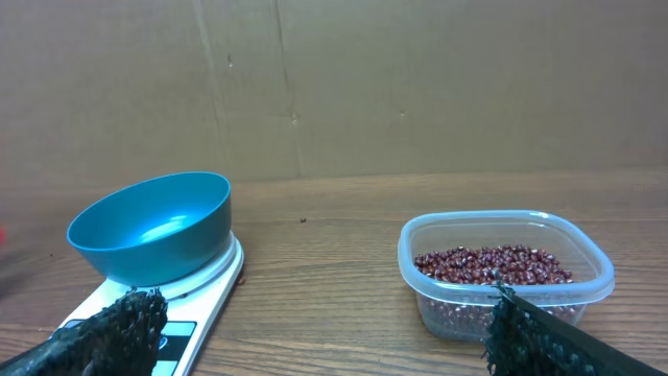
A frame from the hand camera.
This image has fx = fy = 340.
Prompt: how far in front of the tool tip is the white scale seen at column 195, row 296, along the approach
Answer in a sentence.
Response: The white scale seen at column 195, row 296 lies ahead of the gripper tips, along the gripper axis, by 196mm.

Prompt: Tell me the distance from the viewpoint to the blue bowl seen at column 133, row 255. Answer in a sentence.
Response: The estimated depth of the blue bowl seen at column 133, row 255 from the camera is 303mm.

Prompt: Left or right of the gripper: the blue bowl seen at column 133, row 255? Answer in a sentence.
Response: The side of the gripper that the blue bowl seen at column 133, row 255 is on is the left.

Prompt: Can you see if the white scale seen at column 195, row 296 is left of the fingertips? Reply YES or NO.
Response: YES.

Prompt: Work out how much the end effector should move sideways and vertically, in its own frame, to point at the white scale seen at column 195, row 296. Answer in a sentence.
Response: The alignment correction needed for the white scale seen at column 195, row 296 in the gripper frame is 141mm left and 176mm down.

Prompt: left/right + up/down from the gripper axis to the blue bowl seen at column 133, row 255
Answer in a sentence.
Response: The sideways and vertical offset from the gripper's axis to the blue bowl seen at column 133, row 255 is 179mm left and 111mm down.

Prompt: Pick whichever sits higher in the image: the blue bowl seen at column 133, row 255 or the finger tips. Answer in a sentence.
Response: The blue bowl seen at column 133, row 255 is higher in the image.

